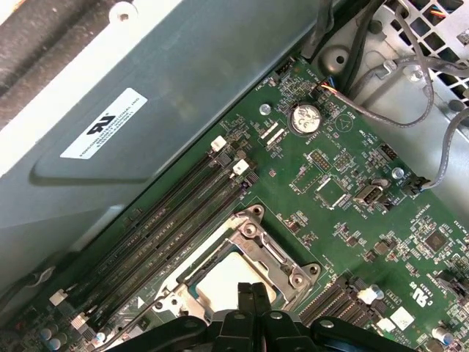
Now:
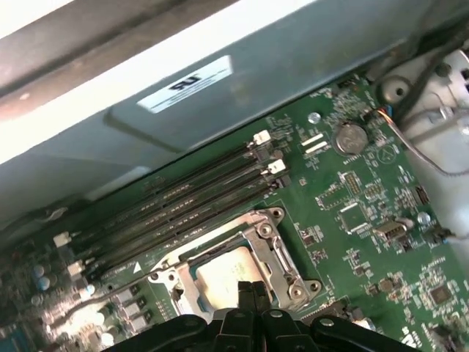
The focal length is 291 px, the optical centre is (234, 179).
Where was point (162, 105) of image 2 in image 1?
[91, 150]
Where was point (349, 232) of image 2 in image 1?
[331, 207]
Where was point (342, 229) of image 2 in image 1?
[324, 206]
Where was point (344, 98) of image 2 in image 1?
[287, 82]
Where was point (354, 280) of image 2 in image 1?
[350, 252]
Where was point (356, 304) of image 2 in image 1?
[358, 275]
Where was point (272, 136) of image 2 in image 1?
[231, 139]
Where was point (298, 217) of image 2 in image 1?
[278, 208]
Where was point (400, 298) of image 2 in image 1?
[398, 255]
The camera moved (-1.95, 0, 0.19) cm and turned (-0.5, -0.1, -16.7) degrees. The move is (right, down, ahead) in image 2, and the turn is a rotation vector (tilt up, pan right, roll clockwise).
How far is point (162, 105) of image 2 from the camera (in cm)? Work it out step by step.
Same point in image 1: (91, 150)
Lens distortion: small
Without the rotation = (91, 150) rotated by (0.5, 0.1, 16.7) degrees = (106, 108)
Parallax in x = 106 - 162 = -56 px
Pixels from centre = 106 - 234 = -128 px
Depth = (focal length · move right - pixels from centre · move ahead) / parallax = (291 · (-1.95) - (-128) · 0.19) / (-56) = (-567.45 - (-24.32)) / (-56) = -543.13 / (-56) = 9.7 cm
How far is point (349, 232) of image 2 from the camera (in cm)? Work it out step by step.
Same point in image 1: (331, 207)
Lens distortion: small
Without the rotation = (331, 207) rotated by (0.5, 0.1, 16.7) degrees = (320, 231)
Parallax in x = 320 - 349 = -29 px
Pixels from centre = 320 - 234 = 86 px
Depth = (focal length · move right - pixels from centre · move ahead) / parallax = (291 · (-1.95) - 86 · 0.19) / (-29) = (-567.45 - 16.34) / (-29) = -583.79 / (-29) = 20.1 cm
